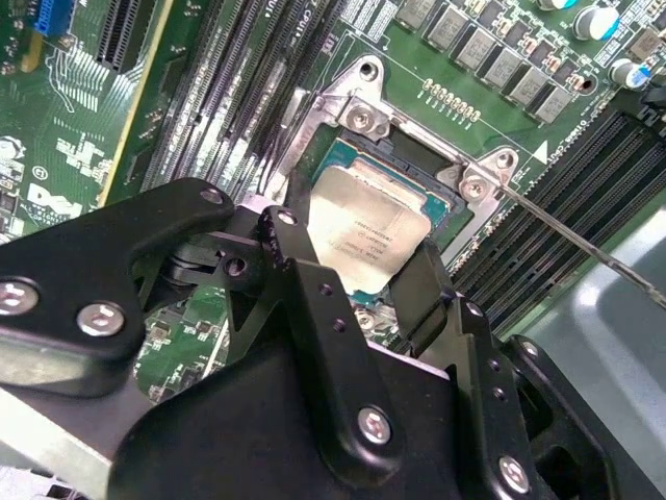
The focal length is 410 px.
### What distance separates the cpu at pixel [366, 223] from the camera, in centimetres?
14.6 cm

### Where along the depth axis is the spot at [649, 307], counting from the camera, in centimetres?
14.4 cm

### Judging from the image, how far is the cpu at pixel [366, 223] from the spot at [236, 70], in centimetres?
6.5 cm

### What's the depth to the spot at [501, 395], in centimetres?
8.9 cm

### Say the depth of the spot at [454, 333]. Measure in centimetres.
11.2 cm

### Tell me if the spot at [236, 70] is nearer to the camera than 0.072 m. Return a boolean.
False

